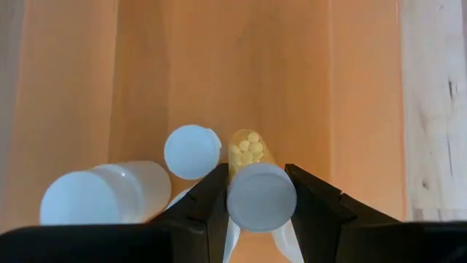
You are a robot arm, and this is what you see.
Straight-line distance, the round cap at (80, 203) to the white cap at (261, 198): 80 millimeters.
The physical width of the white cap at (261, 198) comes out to 25 millimeters.
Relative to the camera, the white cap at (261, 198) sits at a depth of 84 millimeters.
